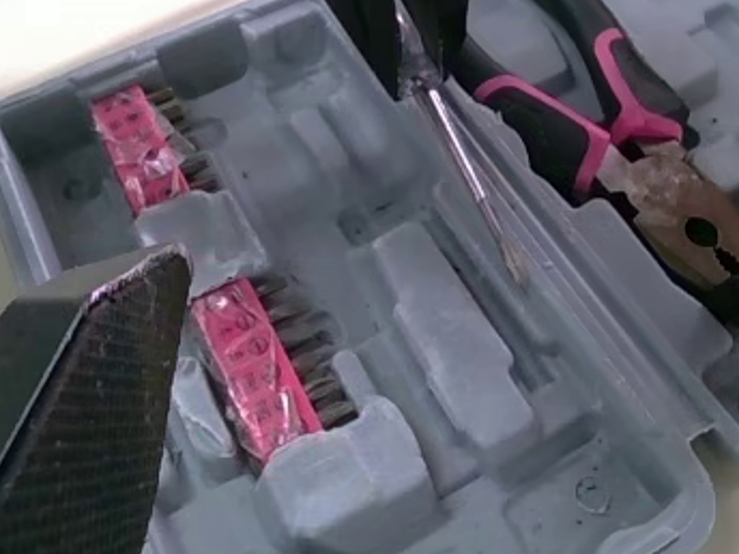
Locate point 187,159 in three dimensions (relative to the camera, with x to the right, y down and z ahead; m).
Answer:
(-0.051, -0.033, 0.240)

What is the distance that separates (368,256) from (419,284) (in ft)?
0.064

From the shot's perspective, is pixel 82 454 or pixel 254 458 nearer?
pixel 82 454

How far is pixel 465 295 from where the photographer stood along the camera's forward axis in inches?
8.41

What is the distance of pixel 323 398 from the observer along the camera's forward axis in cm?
20.6

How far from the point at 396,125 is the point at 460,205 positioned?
34mm

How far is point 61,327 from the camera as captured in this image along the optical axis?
0.073 metres

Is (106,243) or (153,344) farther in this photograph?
(106,243)

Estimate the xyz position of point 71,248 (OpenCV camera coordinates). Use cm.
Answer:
(-8.2, -0.8, 23.8)

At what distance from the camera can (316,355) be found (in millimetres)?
213

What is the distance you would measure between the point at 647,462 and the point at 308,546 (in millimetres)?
77

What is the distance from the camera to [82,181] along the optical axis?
0.818ft

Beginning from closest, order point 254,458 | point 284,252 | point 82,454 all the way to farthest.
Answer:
point 82,454, point 254,458, point 284,252

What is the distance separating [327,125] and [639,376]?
11.5 centimetres

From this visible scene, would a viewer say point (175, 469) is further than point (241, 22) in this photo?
No

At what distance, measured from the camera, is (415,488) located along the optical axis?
0.192 m

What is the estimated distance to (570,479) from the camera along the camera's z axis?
7.63 inches

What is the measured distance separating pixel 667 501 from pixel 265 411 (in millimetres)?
92

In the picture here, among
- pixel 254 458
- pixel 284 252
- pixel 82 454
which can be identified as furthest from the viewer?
pixel 284 252

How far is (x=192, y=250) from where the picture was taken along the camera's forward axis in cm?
22.4

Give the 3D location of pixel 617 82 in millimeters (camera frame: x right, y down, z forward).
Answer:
(72, -57, 240)

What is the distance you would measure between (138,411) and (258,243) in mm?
140

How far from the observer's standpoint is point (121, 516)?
0.080 meters
